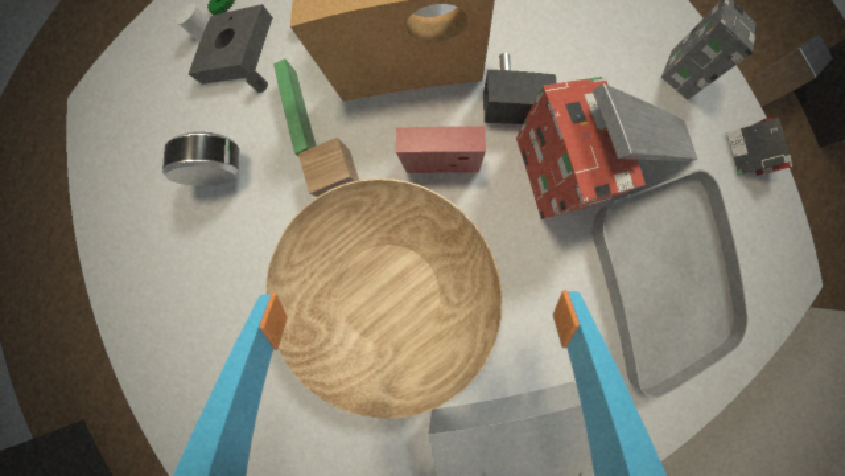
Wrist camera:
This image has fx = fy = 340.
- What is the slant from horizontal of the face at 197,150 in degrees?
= 36
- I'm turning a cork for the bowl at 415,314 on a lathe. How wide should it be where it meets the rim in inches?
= 7.6
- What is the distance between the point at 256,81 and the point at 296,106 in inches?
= 3.0
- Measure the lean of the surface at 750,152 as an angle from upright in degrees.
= 44
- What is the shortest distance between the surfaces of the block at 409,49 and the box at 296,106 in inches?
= 1.6
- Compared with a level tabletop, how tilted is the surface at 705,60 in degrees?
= 90
